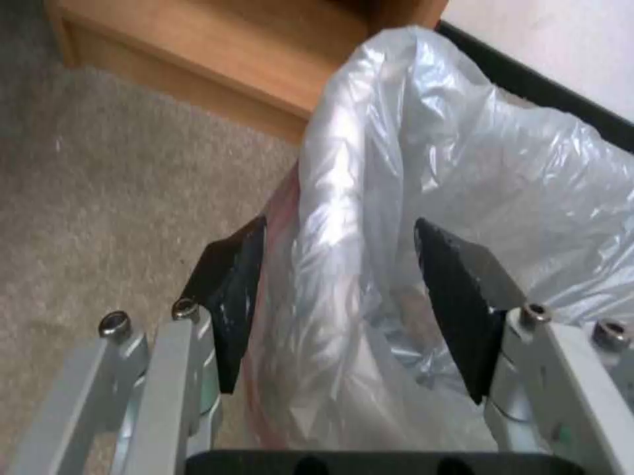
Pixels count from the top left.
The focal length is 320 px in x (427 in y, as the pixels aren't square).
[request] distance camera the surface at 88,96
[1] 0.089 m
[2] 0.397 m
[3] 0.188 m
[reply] [2] 0.397 m
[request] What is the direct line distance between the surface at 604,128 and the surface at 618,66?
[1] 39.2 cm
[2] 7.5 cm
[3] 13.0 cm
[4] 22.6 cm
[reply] [3] 13.0 cm
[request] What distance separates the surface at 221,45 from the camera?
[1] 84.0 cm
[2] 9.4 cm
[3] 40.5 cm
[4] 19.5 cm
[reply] [3] 40.5 cm
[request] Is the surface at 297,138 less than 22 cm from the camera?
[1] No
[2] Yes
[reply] [1] No
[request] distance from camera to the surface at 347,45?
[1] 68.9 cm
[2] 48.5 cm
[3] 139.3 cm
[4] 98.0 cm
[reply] [2] 48.5 cm
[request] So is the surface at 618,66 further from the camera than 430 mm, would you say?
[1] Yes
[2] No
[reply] [1] Yes
